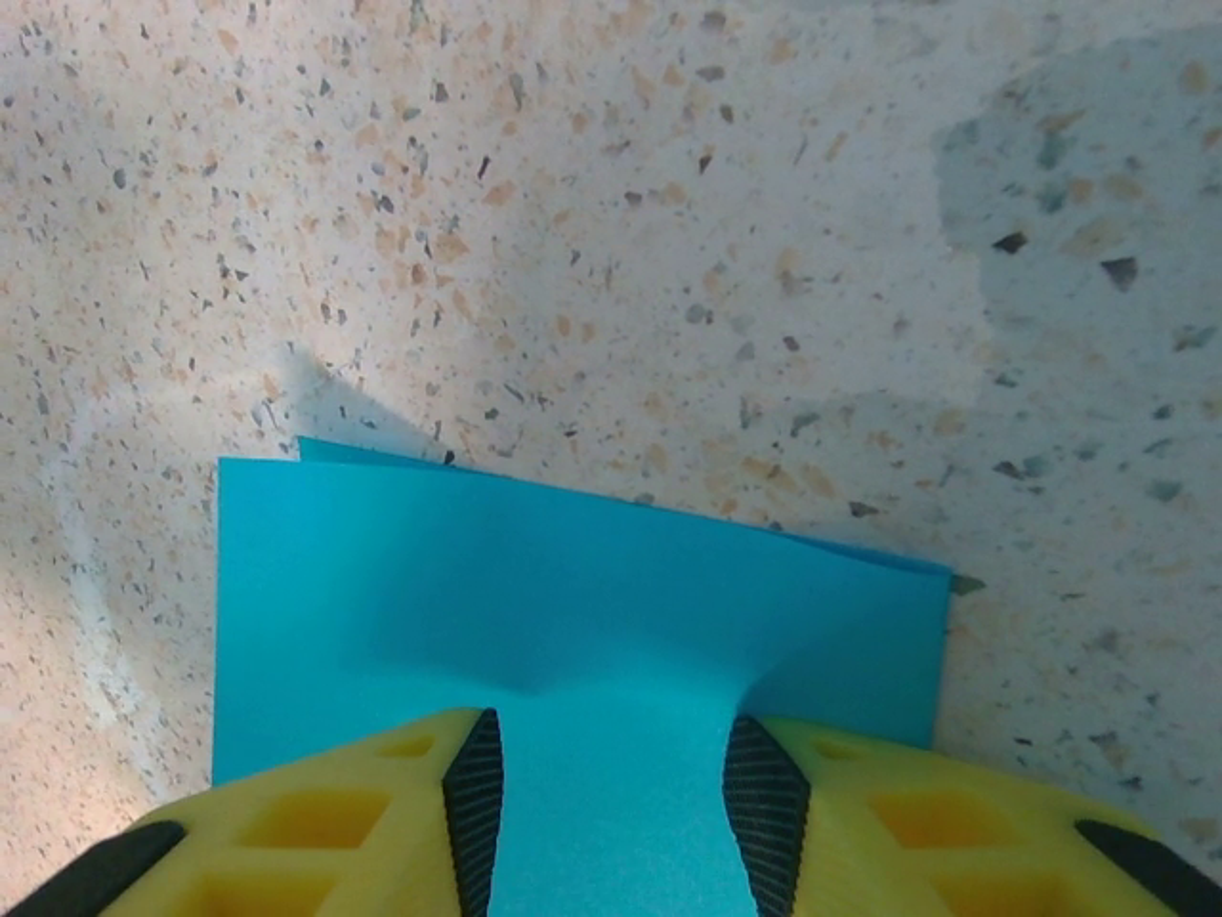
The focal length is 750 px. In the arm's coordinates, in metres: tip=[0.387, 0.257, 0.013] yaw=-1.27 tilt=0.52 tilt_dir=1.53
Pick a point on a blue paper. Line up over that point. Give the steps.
Blue paper: pixel (396, 591)
Spot straight below the gripper: (642, 723)
Gap right in the image: about -0.042 m
Gap up in the image: about 0.011 m
Image right, in the arm's axes = (cos(yaw), sin(yaw)) = (cos(-1.27), sin(-1.27)) = (0.296, -0.955)
Image up, in the arm's axes = (-sin(yaw), cos(yaw)) = (0.955, 0.296)
Move = gap right * image right + gap up * image up = -0.042 * (0.296, -0.955) + 0.011 * (0.955, 0.296) = (-0.002, 0.043) m
New position = tip + move = (0.387, 0.257) + (-0.002, 0.043) = (0.385, 0.300) m
Distance to move = sqrt((-0.002)^2 + 0.043^2) = 0.043 m
Lined up to begin with (within 0.02 m)? 0.043 >= 0.02, so no
